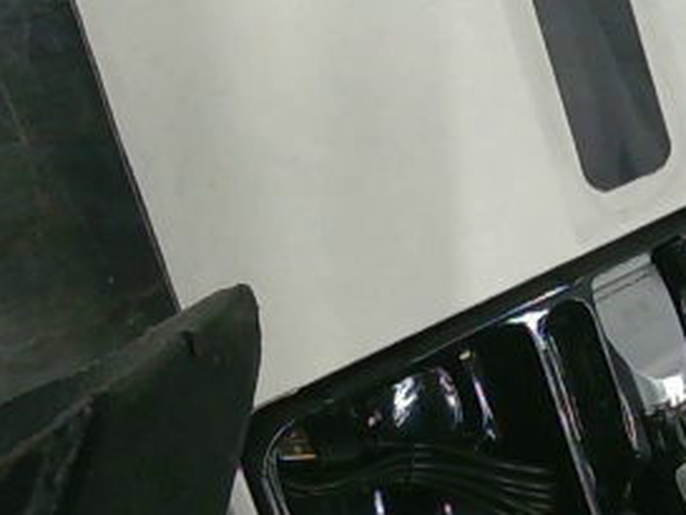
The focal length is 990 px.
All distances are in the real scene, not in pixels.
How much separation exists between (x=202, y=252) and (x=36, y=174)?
7.8cm

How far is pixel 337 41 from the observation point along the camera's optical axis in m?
0.302

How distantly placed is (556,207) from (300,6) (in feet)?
0.362

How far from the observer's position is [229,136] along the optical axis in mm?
288

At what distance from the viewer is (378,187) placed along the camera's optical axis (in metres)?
0.307

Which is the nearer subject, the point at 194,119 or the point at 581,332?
the point at 194,119

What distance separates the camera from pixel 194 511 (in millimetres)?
128

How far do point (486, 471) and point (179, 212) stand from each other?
13.8cm

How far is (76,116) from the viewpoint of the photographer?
13.28 inches

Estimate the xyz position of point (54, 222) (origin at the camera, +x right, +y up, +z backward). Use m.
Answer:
(-0.089, 0.012, -0.333)

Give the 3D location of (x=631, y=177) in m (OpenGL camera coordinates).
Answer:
(0.105, 0.029, -0.349)

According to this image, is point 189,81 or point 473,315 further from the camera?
point 473,315

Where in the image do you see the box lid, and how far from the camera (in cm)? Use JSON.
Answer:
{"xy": [340, 1], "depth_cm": 30.2}

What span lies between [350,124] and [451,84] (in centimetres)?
3.9

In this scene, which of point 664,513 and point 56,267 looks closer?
point 56,267

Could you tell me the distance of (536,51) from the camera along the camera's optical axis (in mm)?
332

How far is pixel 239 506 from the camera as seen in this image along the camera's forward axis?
28.9cm

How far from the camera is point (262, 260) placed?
0.292 m
